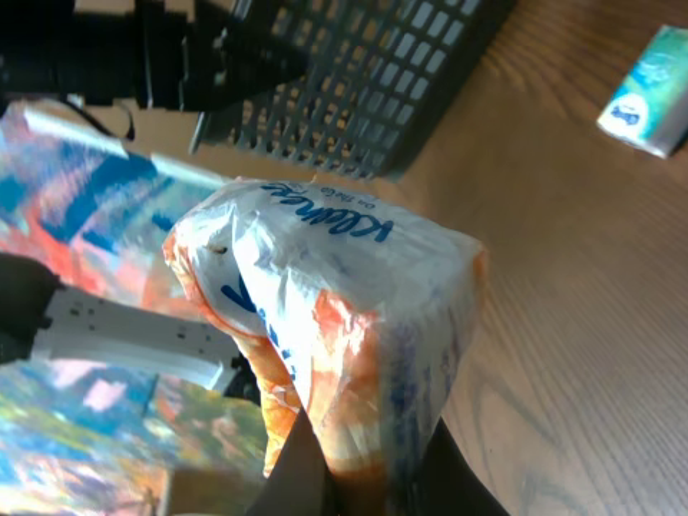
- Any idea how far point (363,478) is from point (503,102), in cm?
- 49.8 centimeters
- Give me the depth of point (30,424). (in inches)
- 55.1 inches
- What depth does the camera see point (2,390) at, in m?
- 1.305 meters
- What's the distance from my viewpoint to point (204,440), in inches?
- 62.6 inches
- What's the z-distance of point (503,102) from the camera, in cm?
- 49.1 centimeters
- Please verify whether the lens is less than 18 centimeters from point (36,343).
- no
